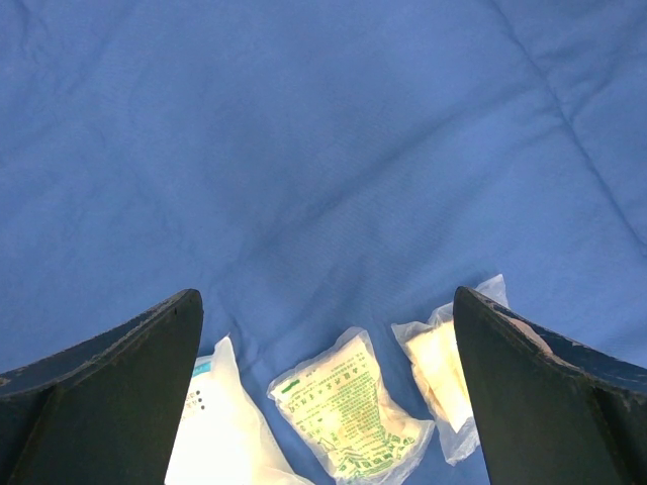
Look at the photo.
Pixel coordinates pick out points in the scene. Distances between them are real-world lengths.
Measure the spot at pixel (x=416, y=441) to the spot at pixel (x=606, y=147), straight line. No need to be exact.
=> 11 in.
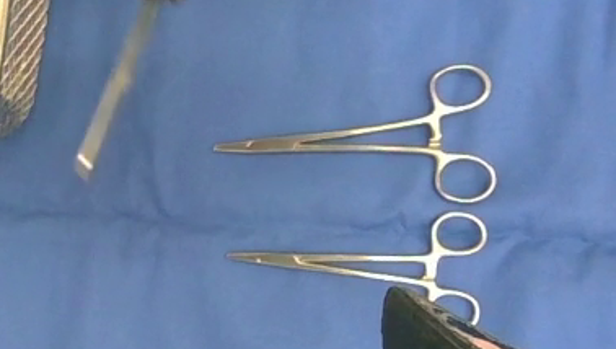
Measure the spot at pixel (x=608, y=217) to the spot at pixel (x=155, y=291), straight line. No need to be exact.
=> 9 in.
